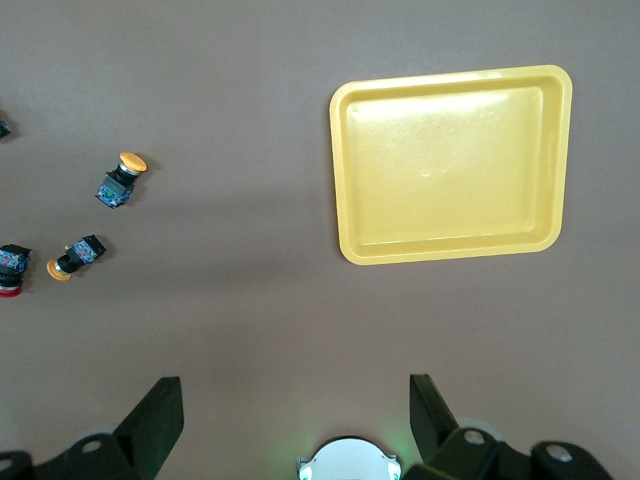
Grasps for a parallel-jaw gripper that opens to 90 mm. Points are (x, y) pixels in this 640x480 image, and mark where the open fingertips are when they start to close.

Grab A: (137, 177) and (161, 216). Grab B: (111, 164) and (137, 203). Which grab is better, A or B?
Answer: B

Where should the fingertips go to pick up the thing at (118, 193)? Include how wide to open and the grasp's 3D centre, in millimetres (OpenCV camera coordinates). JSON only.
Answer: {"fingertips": [[108, 166], [141, 191]], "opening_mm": 60, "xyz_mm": [-296, -94, 579]}

